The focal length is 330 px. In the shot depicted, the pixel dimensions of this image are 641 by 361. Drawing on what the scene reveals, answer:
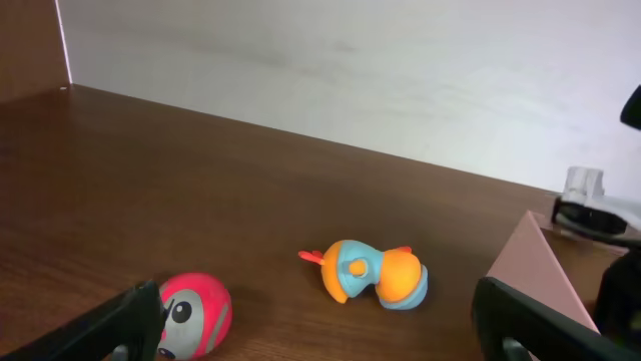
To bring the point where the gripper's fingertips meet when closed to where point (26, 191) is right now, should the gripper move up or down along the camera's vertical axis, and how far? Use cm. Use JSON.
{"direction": "up", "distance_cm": 2.3}

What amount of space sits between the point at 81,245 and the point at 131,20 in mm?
442

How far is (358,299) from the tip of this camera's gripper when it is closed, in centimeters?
23.4

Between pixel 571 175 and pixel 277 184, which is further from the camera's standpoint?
pixel 277 184

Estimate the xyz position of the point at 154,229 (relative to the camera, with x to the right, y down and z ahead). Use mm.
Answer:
(-177, 51, 344)

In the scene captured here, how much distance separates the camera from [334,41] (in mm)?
540

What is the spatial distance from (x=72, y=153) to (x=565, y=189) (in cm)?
57.3

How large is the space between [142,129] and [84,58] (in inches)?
8.96

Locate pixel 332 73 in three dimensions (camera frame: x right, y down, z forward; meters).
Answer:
(0.018, -0.187, 0.565)

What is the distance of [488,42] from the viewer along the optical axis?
51.1cm

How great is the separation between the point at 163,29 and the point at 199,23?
70mm

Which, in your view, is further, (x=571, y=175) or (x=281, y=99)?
(x=281, y=99)

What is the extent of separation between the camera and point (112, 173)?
1.361ft

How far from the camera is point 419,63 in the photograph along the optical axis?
21.23 inches

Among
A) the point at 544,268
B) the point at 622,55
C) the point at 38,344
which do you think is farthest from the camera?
the point at 622,55

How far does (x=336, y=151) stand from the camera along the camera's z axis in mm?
591

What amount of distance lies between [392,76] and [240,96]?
0.277m

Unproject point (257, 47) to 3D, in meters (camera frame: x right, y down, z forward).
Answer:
(-0.110, -0.230, 0.560)

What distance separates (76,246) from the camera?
305 millimetres

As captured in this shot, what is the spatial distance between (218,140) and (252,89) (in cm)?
12.2

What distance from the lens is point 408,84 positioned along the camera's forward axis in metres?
0.557

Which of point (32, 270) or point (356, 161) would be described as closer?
point (32, 270)

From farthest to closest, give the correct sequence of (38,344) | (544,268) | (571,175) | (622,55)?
(622,55) → (571,175) → (544,268) → (38,344)

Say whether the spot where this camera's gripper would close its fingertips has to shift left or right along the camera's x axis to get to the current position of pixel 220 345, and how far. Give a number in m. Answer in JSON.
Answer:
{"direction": "left", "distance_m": 0.076}

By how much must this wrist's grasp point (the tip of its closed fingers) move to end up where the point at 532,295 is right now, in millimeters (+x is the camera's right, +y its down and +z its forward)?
(158, 51, 144)

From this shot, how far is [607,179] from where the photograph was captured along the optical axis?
1.933ft

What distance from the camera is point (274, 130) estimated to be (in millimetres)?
623
